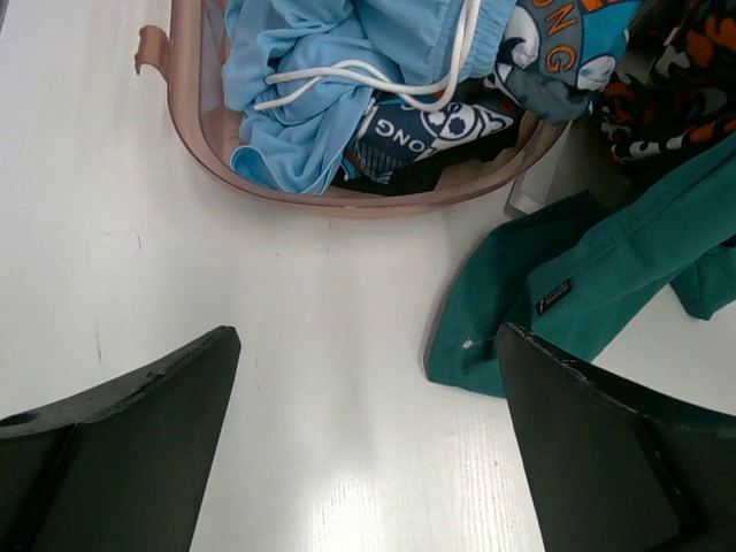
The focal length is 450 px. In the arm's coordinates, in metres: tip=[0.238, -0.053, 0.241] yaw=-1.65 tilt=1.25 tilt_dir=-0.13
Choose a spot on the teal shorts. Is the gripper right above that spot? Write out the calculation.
Teal shorts: pixel (541, 305)
Going straight down, the gripper lands at: (321, 399)
Error right in the picture ~ 0.168 m
Error up in the picture ~ 0.068 m
Picture right, in the arm's axes = (cos(yaw), sin(yaw)) = (cos(-1.65), sin(-1.65)) = (-0.079, -0.997)
Picture up, in the arm's axes = (-sin(yaw), cos(yaw)) = (0.997, -0.079)
Move = error right * picture right + error up * picture up = 0.168 * (-0.079, -0.997) + 0.068 * (0.997, -0.079) = (0.055, -0.173) m
Goal = tip + move = (0.238, -0.053) + (0.055, -0.173) = (0.293, -0.226) m
Distance to move = sqrt(0.055**2 + (-0.173)**2) = 0.182 m
Lined up (within 0.02 m)? 0.182 >= 0.02, so no
